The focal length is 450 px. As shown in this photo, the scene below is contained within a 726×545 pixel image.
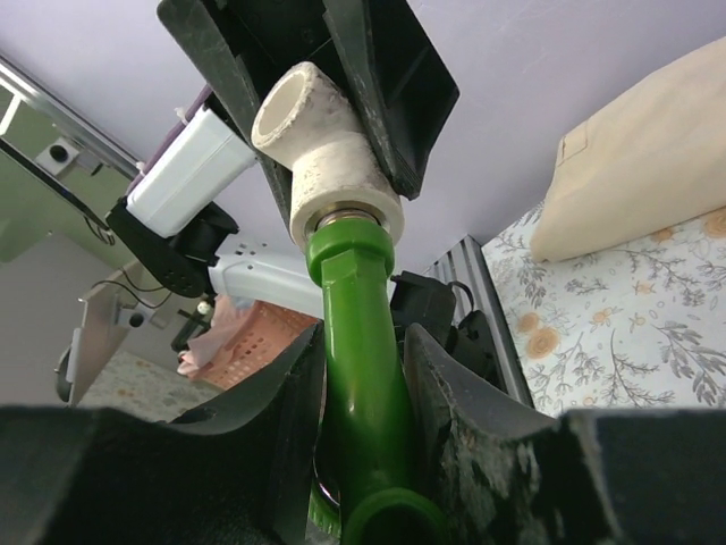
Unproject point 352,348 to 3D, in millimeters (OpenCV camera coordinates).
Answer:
(-4, 17, 109)

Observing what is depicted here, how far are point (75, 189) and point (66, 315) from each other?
1.696 metres

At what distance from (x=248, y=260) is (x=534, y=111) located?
47.1 centimetres

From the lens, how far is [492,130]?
666 mm

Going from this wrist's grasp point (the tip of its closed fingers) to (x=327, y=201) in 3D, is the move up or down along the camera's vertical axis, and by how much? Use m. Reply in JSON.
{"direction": "up", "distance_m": 0.042}

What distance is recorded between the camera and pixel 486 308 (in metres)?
0.590

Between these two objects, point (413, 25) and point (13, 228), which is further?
point (13, 228)

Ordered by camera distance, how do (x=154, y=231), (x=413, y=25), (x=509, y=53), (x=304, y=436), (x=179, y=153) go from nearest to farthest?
(x=304, y=436), (x=413, y=25), (x=179, y=153), (x=154, y=231), (x=509, y=53)

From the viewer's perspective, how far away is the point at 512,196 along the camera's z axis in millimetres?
722

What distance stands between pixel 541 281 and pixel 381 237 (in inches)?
18.09

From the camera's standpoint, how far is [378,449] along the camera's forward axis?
0.093 m

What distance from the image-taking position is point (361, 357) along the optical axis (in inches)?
4.22

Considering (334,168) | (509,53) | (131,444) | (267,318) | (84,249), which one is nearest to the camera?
(131,444)

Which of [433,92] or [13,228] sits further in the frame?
[13,228]

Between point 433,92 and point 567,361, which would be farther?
point 567,361

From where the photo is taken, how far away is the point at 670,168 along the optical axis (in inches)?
16.20

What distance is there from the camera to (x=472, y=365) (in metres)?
0.484

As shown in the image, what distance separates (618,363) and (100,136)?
77.4cm

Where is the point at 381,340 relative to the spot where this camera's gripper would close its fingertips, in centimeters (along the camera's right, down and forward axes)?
(0.4, -0.3, -3.7)

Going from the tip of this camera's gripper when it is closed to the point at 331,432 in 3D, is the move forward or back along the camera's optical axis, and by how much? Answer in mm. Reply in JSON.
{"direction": "back", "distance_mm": 49}

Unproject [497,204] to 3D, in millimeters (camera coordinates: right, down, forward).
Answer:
(215, -120, 731)

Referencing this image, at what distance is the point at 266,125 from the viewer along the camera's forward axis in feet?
0.521

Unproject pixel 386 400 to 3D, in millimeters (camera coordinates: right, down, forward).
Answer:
(4, 28, 101)

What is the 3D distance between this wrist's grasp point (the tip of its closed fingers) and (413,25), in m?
0.122

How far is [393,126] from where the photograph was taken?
5.80 inches

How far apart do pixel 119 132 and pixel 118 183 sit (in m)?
0.082
